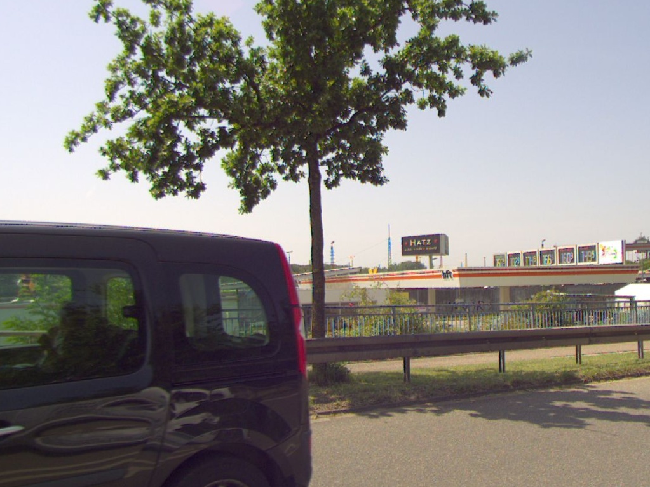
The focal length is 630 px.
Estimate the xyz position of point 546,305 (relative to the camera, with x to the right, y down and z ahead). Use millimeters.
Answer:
(6018, 1605, 16462)

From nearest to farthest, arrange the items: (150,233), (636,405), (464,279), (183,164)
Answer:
(150,233) → (636,405) → (183,164) → (464,279)

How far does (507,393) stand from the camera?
834 centimetres

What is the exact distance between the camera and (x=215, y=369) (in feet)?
10.5

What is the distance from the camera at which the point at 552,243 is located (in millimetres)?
33125

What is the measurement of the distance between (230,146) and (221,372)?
23.9 feet

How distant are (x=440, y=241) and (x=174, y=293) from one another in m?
35.0

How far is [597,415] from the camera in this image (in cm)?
689

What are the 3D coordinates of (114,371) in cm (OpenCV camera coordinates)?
(-105, 62, 320)

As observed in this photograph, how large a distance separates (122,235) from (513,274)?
80.8ft

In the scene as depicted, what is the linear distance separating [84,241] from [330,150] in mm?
6874

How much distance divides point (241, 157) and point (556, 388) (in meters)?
6.21

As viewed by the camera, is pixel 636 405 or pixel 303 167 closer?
pixel 636 405

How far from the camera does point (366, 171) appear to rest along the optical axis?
9.74 metres

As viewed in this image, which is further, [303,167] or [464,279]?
[464,279]

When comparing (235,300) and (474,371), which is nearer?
(235,300)

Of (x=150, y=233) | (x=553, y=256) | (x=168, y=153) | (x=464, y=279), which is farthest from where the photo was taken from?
(x=553, y=256)

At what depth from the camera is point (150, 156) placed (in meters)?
8.65

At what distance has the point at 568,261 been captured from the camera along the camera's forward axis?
89.1 feet

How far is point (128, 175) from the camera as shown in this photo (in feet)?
33.1

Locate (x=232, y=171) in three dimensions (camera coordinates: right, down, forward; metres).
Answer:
(-1.58, -1.18, 11.11)

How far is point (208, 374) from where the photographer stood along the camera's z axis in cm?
325

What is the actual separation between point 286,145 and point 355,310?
18.4 ft
